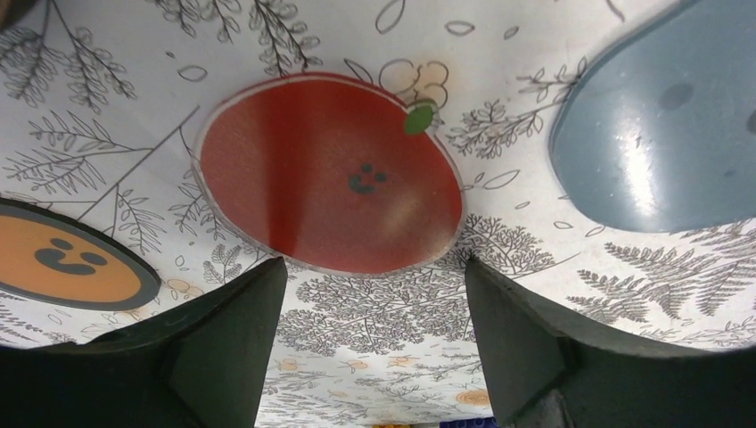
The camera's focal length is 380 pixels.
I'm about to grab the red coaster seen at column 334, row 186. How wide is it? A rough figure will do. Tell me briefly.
Around 8 centimeters across.
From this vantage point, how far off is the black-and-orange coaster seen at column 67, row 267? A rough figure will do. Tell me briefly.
Somewhere near 16 centimeters.
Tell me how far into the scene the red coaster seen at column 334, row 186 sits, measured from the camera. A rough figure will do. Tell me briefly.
Looks like 12 centimeters.
